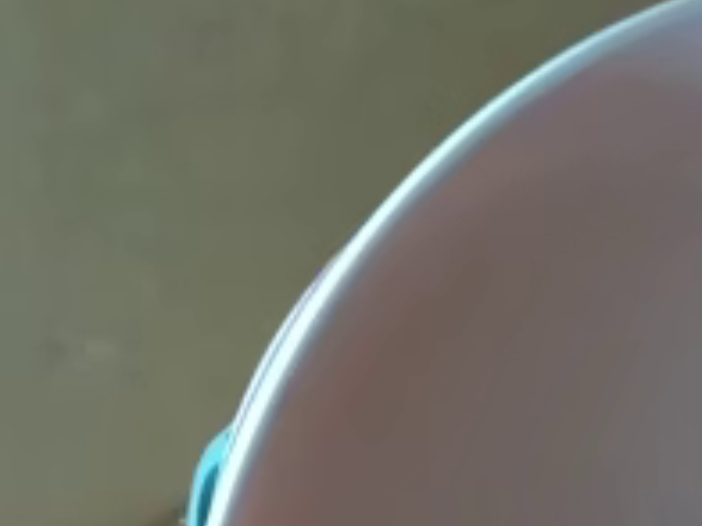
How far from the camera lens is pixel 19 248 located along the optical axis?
1.370 feet

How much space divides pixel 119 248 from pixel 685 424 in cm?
32.0

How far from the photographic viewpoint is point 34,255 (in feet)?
1.391

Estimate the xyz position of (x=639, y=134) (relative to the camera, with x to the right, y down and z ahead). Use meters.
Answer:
(0.026, -0.012, 0.111)

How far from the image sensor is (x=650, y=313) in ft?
0.400

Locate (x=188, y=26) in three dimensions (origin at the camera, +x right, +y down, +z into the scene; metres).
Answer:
(-0.046, -0.066, 0.319)

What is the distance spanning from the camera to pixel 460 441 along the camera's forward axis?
11.8 cm

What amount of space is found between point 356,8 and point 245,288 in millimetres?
165

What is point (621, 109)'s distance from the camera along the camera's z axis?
0.108 meters

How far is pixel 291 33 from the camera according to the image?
12.80 inches

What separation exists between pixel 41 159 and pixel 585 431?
277 millimetres

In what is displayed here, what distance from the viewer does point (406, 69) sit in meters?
0.345

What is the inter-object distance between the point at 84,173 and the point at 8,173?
25 millimetres

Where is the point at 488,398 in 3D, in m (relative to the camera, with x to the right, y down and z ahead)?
(0.013, 0.013, 0.118)

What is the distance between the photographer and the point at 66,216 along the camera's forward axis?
1.309 ft

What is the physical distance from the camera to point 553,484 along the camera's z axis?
0.124 metres
